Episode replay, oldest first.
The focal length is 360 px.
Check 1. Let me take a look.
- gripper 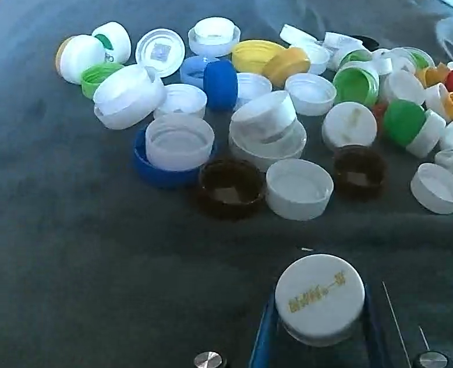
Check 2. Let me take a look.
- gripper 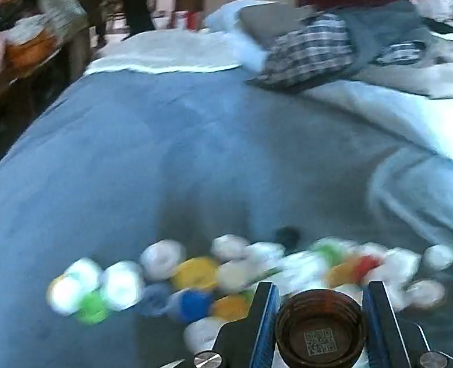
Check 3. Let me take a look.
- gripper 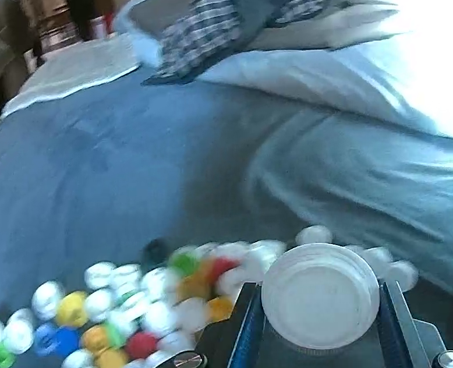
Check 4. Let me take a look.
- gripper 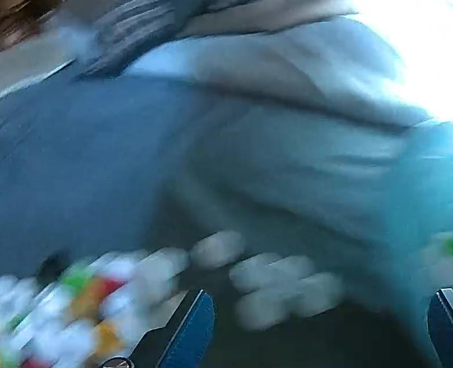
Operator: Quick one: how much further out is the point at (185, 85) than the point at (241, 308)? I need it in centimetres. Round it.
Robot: approx. 37 centimetres
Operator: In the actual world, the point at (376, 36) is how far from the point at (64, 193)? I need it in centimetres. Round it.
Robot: approx. 61 centimetres
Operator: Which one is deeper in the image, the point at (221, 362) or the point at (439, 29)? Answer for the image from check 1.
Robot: the point at (439, 29)
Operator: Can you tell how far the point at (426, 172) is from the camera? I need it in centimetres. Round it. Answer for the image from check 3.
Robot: approx. 47 centimetres
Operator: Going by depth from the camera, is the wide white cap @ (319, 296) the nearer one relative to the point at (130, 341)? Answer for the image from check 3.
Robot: yes
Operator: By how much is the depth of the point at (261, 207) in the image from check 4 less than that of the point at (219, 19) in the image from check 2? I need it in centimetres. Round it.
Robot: 77 centimetres
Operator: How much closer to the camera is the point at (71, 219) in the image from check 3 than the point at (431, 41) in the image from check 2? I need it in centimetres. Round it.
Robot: 41 centimetres
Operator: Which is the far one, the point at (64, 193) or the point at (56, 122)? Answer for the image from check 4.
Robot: the point at (56, 122)
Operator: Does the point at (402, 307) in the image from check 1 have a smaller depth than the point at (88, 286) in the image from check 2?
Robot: yes
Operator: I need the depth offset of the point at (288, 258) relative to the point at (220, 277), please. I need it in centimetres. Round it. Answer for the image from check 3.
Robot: approx. -22 centimetres
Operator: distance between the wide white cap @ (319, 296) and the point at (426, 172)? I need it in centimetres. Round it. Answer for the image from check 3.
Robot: approx. 45 centimetres
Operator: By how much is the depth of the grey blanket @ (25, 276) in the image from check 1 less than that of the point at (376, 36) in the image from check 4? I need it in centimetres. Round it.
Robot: 48 centimetres
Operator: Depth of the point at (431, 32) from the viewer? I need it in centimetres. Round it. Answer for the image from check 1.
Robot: approx. 38 centimetres
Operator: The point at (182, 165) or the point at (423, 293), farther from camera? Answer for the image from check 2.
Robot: the point at (182, 165)
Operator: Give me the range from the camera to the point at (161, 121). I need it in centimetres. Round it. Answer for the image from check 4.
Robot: approx. 56 centimetres
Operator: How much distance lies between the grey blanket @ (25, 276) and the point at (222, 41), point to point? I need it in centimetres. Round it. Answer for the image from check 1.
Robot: approx. 20 centimetres
